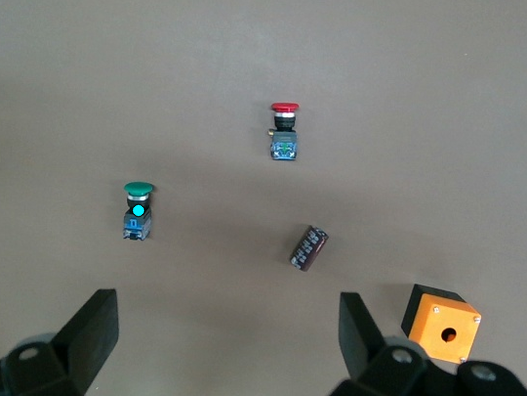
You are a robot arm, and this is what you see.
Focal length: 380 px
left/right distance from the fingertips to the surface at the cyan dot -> Left 15.5 centimetres
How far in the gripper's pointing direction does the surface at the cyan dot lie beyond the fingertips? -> 37.1 centimetres
